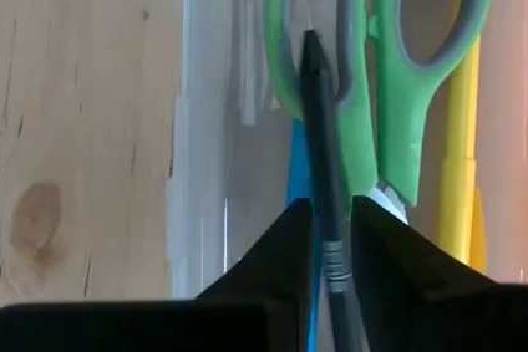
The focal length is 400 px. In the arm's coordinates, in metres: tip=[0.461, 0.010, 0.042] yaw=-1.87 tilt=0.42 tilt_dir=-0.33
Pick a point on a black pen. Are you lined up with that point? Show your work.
Black pen: at (319, 132)
Where the gripper would land: (329, 211)
Offset right in the image ≈ -0.002 m
Offset up in the image ≈ 0.021 m
Image right, in the arm's axes = (cos(yaw), sin(yaw)) = (cos(-1.87), sin(-1.87)) = (-0.295, -0.956)
Image up, in the arm's axes = (-sin(yaw), cos(yaw)) = (0.956, -0.295)
Move = offset right * image right + offset up * image up = -0.002 * (-0.295, -0.956) + 0.021 * (0.956, -0.295) = (0.021, -0.004) m
New position = tip + move = (0.461, 0.010) + (0.021, -0.004) = (0.482, 0.006) m
Length of the move = sqrt(0.021^2 + (-0.004)^2) = 0.021 m
Lined up (within 0.02 m)? 0.021 >= 0.02, so no
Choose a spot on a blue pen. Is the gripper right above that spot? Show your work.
Blue pen: at (301, 168)
Where the gripper would land: (329, 211)
Offset right in the image ≈ -0.007 m
Offset up in the image ≈ 0.012 m
Image right, in the arm's axes = (cos(yaw), sin(yaw)) = (cos(-1.87), sin(-1.87)) = (-0.295, -0.956)
Image up, in the arm's axes = (-sin(yaw), cos(yaw)) = (0.956, -0.295)
Move = offset right * image right + offset up * image up = -0.007 * (-0.295, -0.956) + 0.012 * (0.956, -0.295) = (0.014, 0.003) m
New position = tip + move = (0.461, 0.010) + (0.014, 0.003) = (0.475, 0.013) m
Length of the move = sqrt(0.014^2 + 0.003^2) = 0.014 m
Lined up (within 0.02 m)? 0.014 < 0.02, so yes
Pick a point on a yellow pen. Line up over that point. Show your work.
Yellow pen: at (457, 168)
Where the gripper would land: (329, 211)
Offset right in the image ≈ 0.047 m
Offset up in the image ≈ 0.011 m
Image right, in the arm's axes = (cos(yaw), sin(yaw)) = (cos(-1.87), sin(-1.87)) = (-0.295, -0.956)
Image up, in the arm's axes = (-sin(yaw), cos(yaw)) = (0.956, -0.295)
Move = offset right * image right + offset up * image up = 0.047 * (-0.295, -0.956) + 0.011 * (0.956, -0.295) = (-0.003, -0.048) m
New position = tip + move = (0.461, 0.010) + (-0.003, -0.048) = (0.458, -0.038) m
Length of the move = sqrt((-0.003)^2 + (-0.048)^2) = 0.048 m
Lined up already (within 0.02 m)? 0.048 >= 0.02, so no
